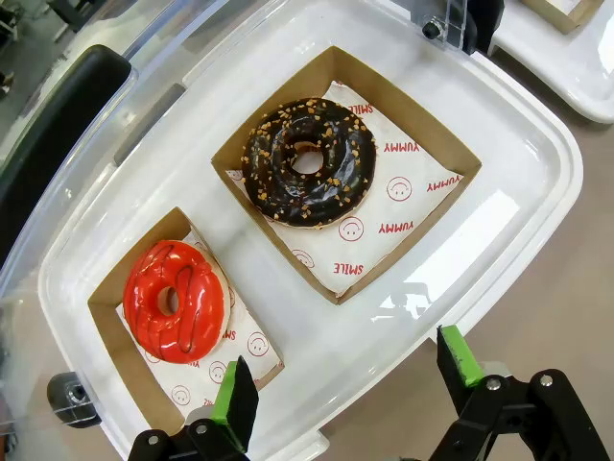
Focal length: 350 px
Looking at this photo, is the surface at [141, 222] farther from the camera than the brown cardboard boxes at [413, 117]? Yes
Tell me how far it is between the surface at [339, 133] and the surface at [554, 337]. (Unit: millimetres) Just about 236 millimetres.
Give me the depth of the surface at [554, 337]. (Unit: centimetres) It's 22.4 centimetres away.
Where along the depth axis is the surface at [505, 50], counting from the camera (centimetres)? It's roughly 26.5 centimetres from the lens.
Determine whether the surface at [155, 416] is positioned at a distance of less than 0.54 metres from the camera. Yes
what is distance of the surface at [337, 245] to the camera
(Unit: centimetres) Roughly 23.7 centimetres from the viewpoint.
